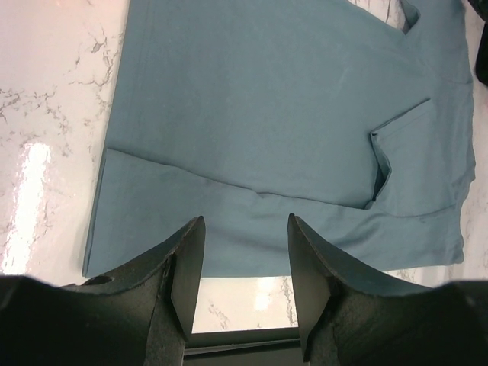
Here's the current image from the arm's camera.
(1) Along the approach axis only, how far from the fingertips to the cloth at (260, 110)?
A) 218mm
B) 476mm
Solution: A
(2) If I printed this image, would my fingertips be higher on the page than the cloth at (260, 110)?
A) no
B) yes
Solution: A
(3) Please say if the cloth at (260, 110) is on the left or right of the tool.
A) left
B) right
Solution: B
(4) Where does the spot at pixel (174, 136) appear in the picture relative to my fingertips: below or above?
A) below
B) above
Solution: B
